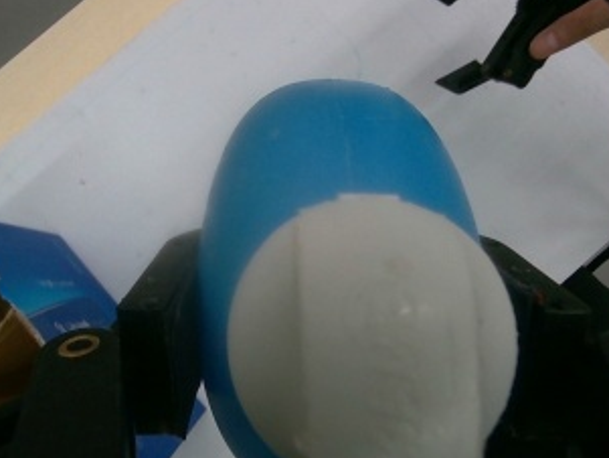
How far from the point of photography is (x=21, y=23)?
3.859 feet

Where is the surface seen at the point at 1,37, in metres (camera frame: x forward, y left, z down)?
(1.175, 0.838, -0.528)

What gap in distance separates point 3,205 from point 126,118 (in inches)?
6.53

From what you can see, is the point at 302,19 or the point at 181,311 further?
the point at 302,19

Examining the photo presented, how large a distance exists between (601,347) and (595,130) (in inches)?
19.66

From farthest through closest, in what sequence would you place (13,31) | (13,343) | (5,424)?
(13,31) > (13,343) > (5,424)

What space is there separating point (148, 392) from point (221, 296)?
0.77 inches

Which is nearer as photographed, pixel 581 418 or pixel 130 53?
pixel 581 418

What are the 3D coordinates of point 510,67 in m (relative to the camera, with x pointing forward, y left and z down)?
(0.338, -0.156, -0.122)

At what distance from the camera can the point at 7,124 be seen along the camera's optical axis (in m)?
0.49

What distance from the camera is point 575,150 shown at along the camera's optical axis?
47.2cm

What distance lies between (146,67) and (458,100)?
34.3 centimetres

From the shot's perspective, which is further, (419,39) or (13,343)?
(419,39)

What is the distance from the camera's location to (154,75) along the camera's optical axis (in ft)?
1.57

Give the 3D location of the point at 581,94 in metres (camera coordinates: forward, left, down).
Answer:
(0.477, -0.295, -0.144)

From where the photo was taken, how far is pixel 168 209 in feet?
1.53

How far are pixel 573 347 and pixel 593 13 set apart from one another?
12.10 inches

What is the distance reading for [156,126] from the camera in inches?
18.69

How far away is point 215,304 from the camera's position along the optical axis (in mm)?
78

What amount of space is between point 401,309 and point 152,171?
18.00 inches

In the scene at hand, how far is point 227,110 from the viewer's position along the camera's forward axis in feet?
1.56

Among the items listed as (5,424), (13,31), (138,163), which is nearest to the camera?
(5,424)

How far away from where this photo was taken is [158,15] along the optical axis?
491 mm
